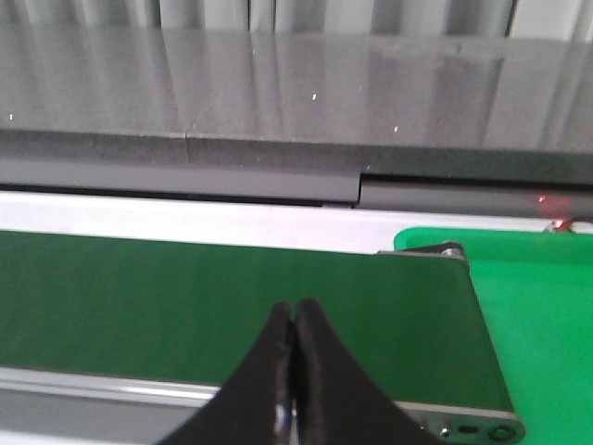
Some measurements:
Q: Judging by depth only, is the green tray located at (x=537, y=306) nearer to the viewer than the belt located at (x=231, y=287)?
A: no
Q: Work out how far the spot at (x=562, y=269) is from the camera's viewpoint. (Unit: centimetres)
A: 49.2 centimetres
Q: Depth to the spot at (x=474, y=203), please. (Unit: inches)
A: 23.0 inches
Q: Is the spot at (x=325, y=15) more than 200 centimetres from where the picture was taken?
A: no
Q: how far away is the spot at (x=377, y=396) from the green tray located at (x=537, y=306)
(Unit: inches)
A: 17.3 inches
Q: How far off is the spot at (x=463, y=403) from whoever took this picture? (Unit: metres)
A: 0.276 metres
